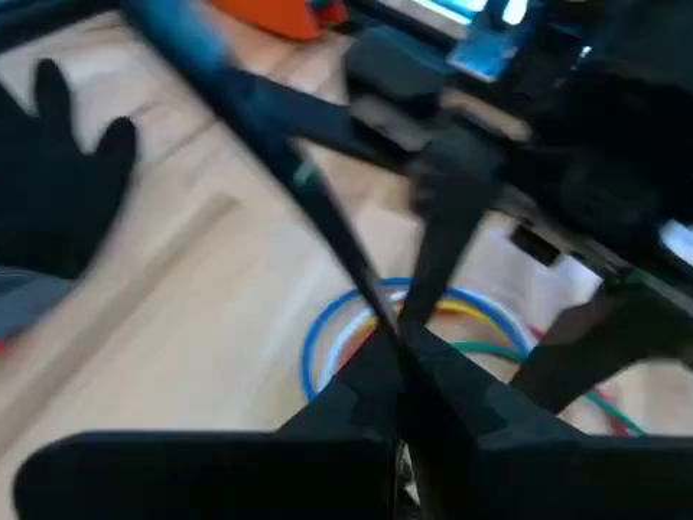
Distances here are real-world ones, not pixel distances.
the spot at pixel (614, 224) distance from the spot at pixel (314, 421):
127 mm
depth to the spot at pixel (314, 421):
61 mm
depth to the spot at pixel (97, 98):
326 mm
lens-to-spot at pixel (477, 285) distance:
311 mm
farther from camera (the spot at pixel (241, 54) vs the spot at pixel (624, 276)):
The spot at pixel (241, 54)
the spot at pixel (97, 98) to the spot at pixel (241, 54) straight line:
136 mm
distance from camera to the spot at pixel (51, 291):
218 mm
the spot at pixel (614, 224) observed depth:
145 mm
